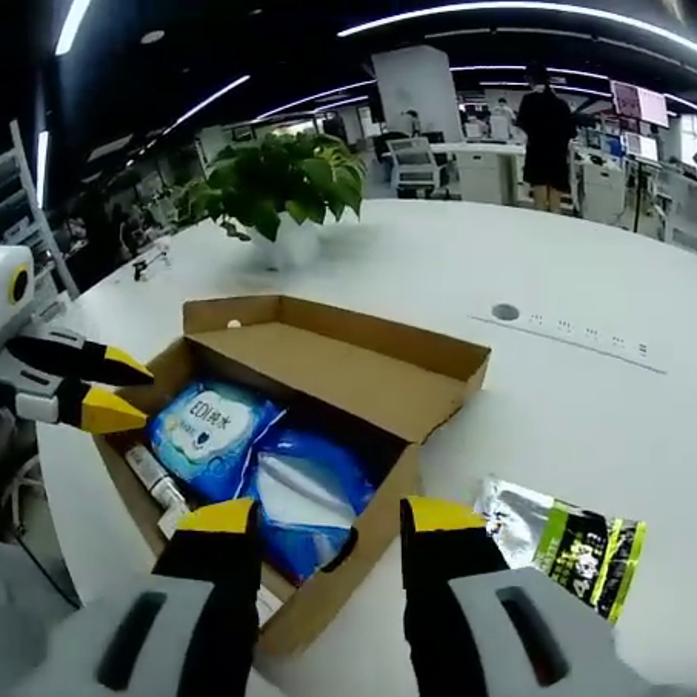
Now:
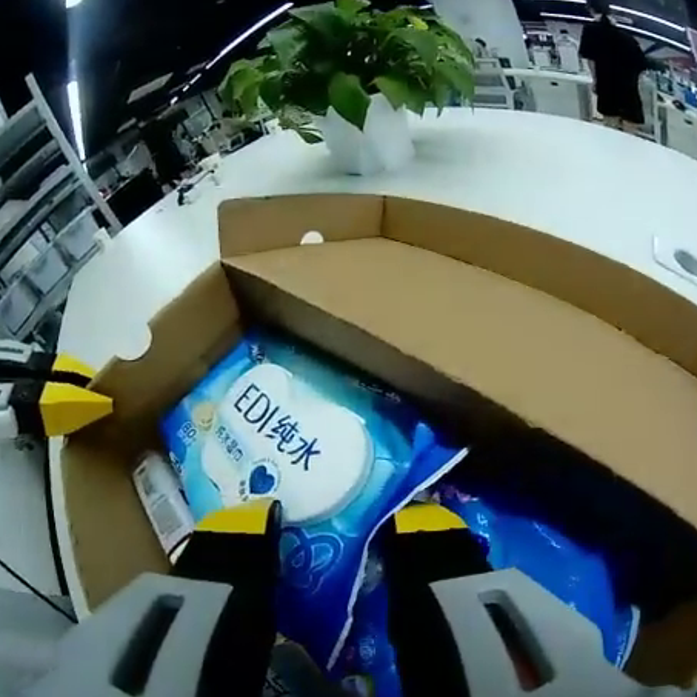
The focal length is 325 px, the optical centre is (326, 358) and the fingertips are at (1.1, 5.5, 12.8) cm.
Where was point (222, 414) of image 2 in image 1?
[182, 416]
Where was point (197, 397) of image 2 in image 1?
[168, 412]
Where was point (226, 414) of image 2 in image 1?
[185, 416]
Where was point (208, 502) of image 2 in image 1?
[175, 461]
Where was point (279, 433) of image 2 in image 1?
[212, 418]
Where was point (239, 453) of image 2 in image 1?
[192, 430]
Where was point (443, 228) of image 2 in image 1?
[312, 315]
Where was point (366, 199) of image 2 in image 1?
[268, 298]
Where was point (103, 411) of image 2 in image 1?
[137, 424]
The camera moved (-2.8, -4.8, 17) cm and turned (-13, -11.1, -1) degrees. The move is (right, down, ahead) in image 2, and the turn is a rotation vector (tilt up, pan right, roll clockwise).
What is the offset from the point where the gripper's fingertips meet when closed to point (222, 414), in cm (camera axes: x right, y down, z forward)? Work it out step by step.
Match in image 1: (182, 416)
Lens distortion: too large to triangulate
Depth by eye ~ 18.2 cm
Right of the camera ~ -6.1 cm
Down from the camera ~ 3.3 cm
From the fingertips = (right, down, depth) - fingertips = (-6.1, 3.3, 18.2) - (1.1, 5.5, 12.8) = (-7.2, -2.2, 5.4) cm
Would closing now pinch that exact spot? no
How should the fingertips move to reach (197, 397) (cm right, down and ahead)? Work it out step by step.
Match in image 1: (168, 412)
Lens distortion: too large to triangulate
Depth by eye ~ 20.4 cm
Right of the camera ~ -8.6 cm
Down from the camera ~ 2.6 cm
From the fingertips = (right, down, depth) - fingertips = (-8.6, 2.6, 20.4) - (1.1, 5.5, 12.8) = (-9.7, -2.9, 7.6) cm
Would closing now pinch that exact spot? no
